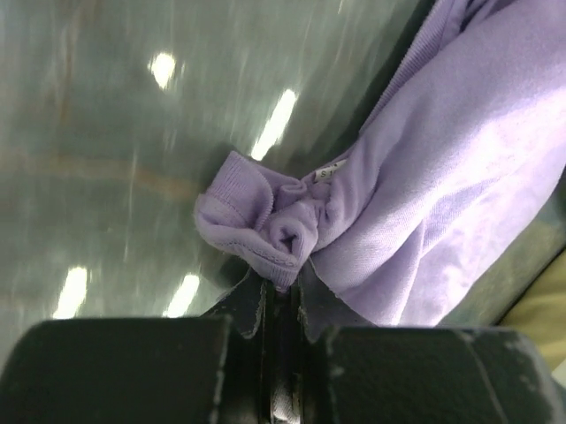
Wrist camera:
### Tell me the distance from the viewpoint to pixel (76, 102).
1. 9.4 centimetres 2. 15.1 centimetres 3. 24.3 centimetres 4. 39.1 centimetres
1

### Tell me the distance from the viewpoint to pixel (185, 248).
1. 23.6 centimetres 2. 38.7 centimetres 3. 14.4 centimetres 4. 63.3 centimetres
3

### Tell me the distance from the viewpoint to pixel (480, 128).
1. 44.8 centimetres 2. 12.9 centimetres 3. 24.0 centimetres 4. 83.6 centimetres
2

### Tell me the distance from the viewpoint to pixel (159, 71).
1. 15.2 centimetres 2. 10.1 centimetres 3. 4.4 centimetres 4. 6.7 centimetres
2

### Tell me the distance from the viewpoint to pixel (357, 317).
1. 3.8 centimetres 2. 8.0 centimetres 3. 0.9 centimetres 4. 1.8 centimetres
2

### Tell me the distance from the viewpoint to pixel (516, 280).
1. 52.2 centimetres 2. 35.9 centimetres
1

### From this vantage point, how far off is pixel (196, 180)?
1. 26.2 centimetres 2. 12.8 centimetres 3. 53.5 centimetres 4. 6.3 centimetres
2

